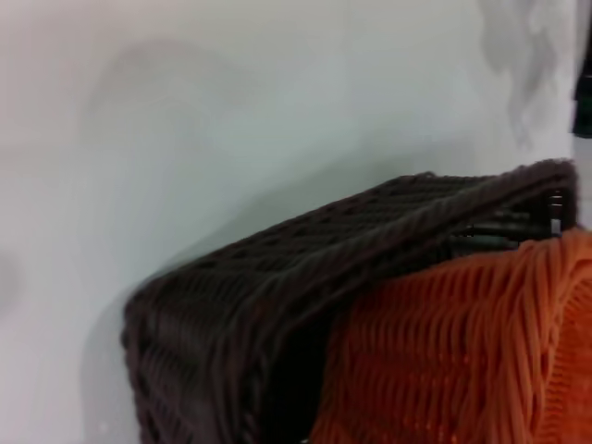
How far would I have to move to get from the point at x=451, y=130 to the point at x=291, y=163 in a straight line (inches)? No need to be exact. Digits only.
6
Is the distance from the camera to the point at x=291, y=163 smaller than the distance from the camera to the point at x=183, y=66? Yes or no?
no
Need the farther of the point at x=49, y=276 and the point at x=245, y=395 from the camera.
point at x=49, y=276
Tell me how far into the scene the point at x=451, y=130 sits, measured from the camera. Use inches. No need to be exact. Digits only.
16
